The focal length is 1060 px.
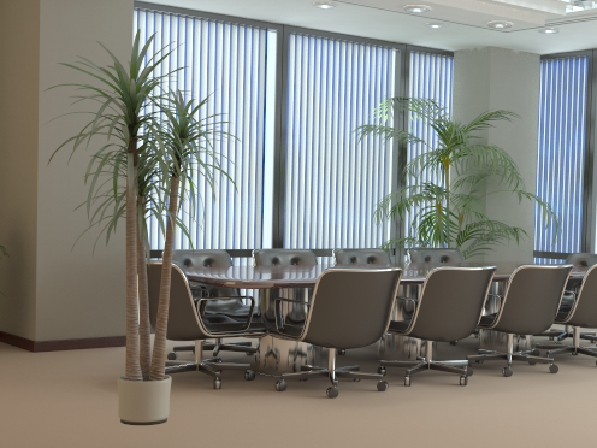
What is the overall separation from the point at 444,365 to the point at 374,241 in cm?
422

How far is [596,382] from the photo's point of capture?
25.1 ft

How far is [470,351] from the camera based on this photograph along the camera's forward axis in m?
9.22

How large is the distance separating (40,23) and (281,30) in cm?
280

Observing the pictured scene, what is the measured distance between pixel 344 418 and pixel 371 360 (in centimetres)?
234

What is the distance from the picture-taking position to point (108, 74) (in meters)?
4.90

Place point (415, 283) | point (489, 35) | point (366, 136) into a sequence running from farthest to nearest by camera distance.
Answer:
point (366, 136)
point (489, 35)
point (415, 283)

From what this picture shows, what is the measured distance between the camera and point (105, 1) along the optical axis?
9.03 m

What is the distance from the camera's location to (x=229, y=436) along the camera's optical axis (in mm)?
5751

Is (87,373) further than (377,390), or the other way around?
(87,373)

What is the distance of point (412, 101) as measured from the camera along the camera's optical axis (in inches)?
451

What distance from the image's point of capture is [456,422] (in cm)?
617

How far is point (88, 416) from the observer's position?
6.27m

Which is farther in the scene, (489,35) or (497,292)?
(489,35)

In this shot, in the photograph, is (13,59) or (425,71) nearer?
(13,59)

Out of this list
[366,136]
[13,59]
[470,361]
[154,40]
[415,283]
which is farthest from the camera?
[366,136]

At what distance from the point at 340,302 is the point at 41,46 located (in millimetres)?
3521

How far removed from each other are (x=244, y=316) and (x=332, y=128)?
12.1 feet

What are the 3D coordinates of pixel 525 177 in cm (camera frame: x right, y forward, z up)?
(259, 1194, 53)

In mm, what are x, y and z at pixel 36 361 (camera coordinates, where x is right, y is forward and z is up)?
(-1964, 8276, -1048)

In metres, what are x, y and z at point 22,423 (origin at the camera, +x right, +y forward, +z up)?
(-1.52, 6.06, -1.11)

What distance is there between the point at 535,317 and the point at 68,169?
3.94 metres

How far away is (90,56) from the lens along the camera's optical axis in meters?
8.97
